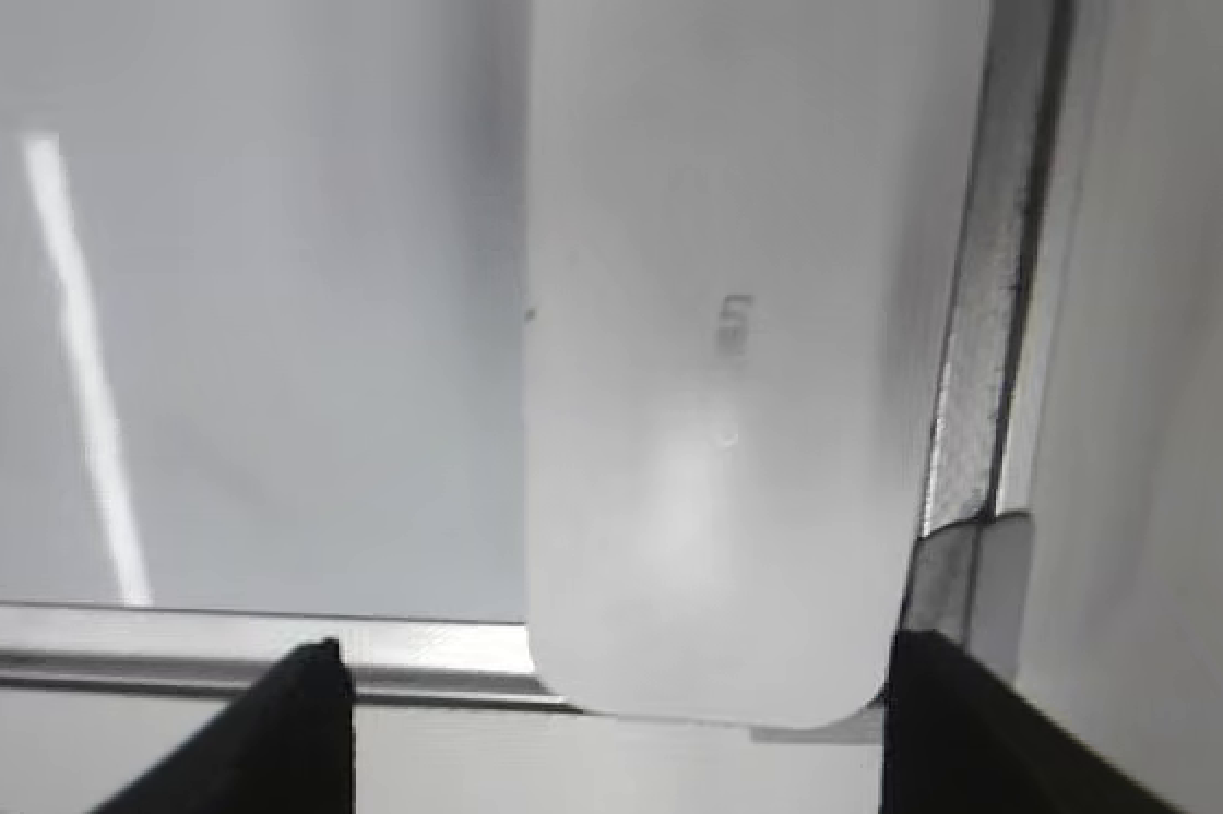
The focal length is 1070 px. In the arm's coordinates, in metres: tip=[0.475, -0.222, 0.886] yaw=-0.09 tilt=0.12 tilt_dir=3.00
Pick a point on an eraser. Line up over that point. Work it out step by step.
Eraser: pixel (726, 369)
Where the gripper would land: (647, 508)
Offset right in the image ≈ 0.011 m
Offset up in the image ≈ 0.023 m
Image right, in the arm's axes = (cos(yaw), sin(yaw)) = (cos(-0.09), sin(-0.09)) = (0.996, -0.090)
Image up, in the arm's axes = (-sin(yaw), cos(yaw)) = (0.090, 0.996)
Move = offset right × image right + offset up × image up = 0.011 × (0.996, -0.090) + 0.023 × (0.090, 0.996) = (0.013, 0.022) m
Target = tip + move = (0.475, -0.222) + (0.013, 0.022) = (0.488, -0.200) m
Length of the move = √(0.013² + 0.022²) = 0.026 m
Already lined up (within 0.02 m)? 0.026 ≥ 0.02, so no
